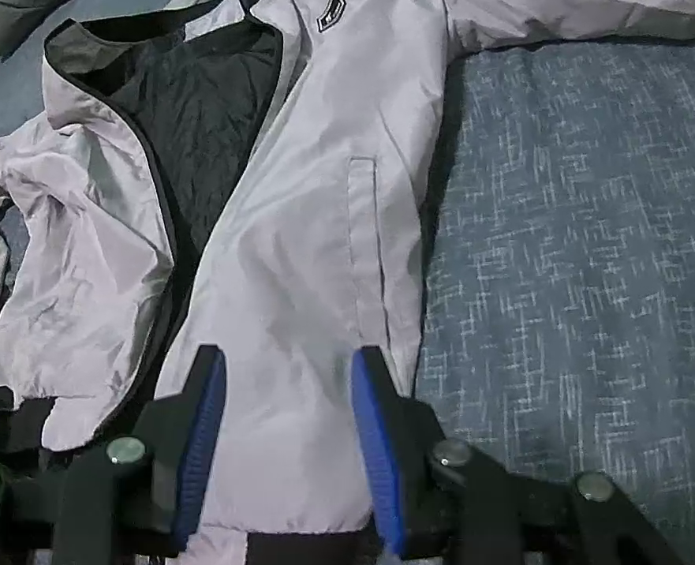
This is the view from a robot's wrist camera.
Input: Report the depth value at point (x=59, y=446).
Output: 10.6 in.
Input: Report the depth value at point (x=37, y=106).
Output: 25.5 in.
Input: Report the depth value at point (x=429, y=450).
Output: 3.5 in.
Input: Report the depth value at point (x=533, y=240).
Output: 10.1 in.
Input: Report the depth value at point (x=307, y=514).
Output: 7.7 in.
Input: Report the depth value at point (x=190, y=403).
Output: 4.0 in.
Input: If I'm looking through this camera, how far away is point (x=315, y=409)?
Output: 8.7 in.
Input: What's the as-the-crow-flies distance from point (x=307, y=514) to point (x=429, y=450)?
Output: 5.2 in.
